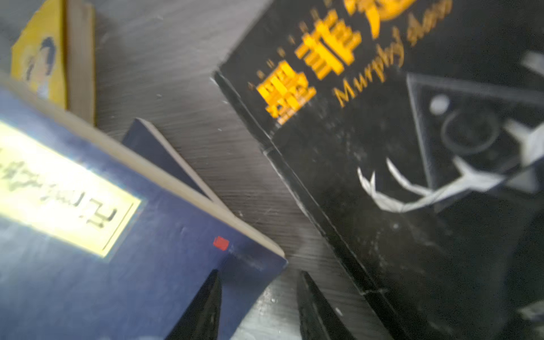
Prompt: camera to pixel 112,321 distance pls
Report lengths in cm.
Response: Estimated at 9 centimeters.

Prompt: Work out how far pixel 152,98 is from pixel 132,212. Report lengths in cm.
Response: Roughly 12 centimeters.

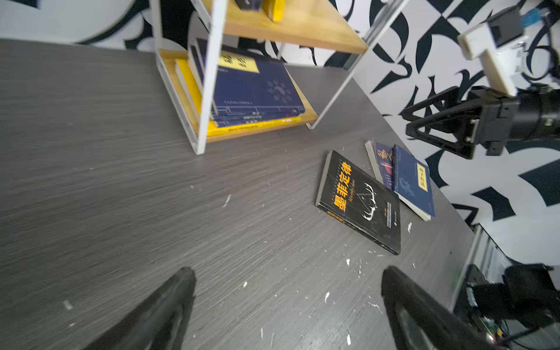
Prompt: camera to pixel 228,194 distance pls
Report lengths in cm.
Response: Estimated at 32 centimeters.

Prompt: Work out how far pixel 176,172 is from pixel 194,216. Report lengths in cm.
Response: Roughly 7 centimeters.

